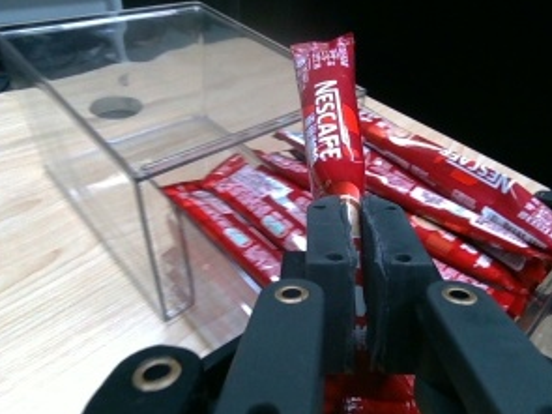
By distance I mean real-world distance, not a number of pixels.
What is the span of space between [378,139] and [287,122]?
0.169 ft

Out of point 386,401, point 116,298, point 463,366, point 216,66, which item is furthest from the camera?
point 216,66

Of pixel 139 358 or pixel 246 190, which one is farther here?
pixel 246 190

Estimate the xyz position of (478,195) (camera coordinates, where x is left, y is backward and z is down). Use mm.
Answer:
(-99, -191, -6)

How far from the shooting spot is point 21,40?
27.3 centimetres

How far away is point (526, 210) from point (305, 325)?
0.159m

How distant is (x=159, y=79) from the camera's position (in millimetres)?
369

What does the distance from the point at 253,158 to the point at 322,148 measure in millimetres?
103

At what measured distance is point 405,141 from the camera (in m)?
0.214

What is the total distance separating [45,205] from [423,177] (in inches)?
10.65

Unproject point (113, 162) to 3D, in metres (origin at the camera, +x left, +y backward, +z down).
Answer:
(0.073, -0.190, -0.020)

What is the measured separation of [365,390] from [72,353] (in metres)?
0.199

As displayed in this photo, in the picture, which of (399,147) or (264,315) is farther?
(399,147)

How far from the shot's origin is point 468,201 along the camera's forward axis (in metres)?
0.193

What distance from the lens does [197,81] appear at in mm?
394

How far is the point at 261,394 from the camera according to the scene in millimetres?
52

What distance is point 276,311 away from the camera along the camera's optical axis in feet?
0.220

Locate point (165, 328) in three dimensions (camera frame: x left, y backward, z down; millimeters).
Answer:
(65, -246, 72)

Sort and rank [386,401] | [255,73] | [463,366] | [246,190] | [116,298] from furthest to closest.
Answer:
[255,73] → [116,298] → [246,190] → [386,401] → [463,366]

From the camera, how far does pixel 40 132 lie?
29.4 centimetres

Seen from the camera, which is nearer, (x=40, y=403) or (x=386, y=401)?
(x=386, y=401)

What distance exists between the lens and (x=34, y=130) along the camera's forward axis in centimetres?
30.8

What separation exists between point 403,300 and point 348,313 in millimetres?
11
